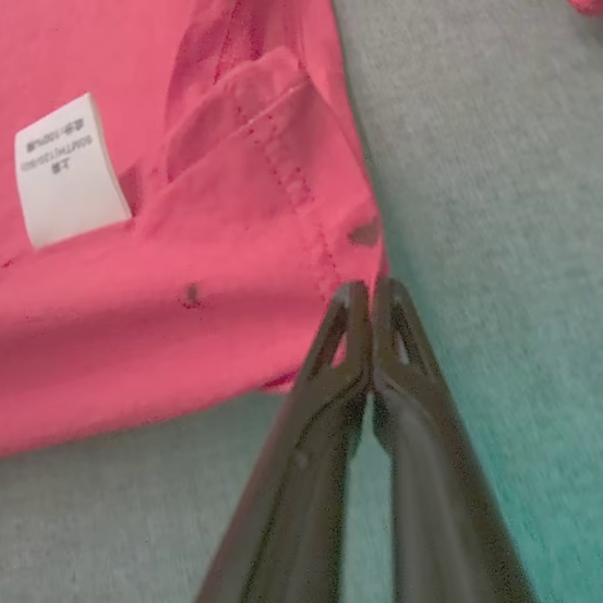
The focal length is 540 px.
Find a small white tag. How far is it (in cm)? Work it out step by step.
Pixel: (70, 190)
Opposite edges: (44, 118), (82, 232)
Apparent size = √((82 − 44)² + (232 − 118)²) = 120 px
Real size ≈ 2.9 cm
Distance from the camera = focal length × real size ÷ apparent size = 540 × 2.9 ÷ 120 = 13.1 cm
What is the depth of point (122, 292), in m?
0.127
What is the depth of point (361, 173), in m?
0.127
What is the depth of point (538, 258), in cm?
13.0
